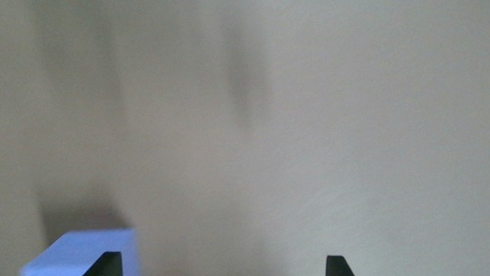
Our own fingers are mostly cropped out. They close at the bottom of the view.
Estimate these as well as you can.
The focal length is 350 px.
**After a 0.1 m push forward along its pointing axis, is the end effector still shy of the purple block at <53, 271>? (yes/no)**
No

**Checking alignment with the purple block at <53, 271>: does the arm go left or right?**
Left, no doubt.

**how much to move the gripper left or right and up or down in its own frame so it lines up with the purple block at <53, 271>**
The gripper should go 0.119 m to the left and 0.031 m down.

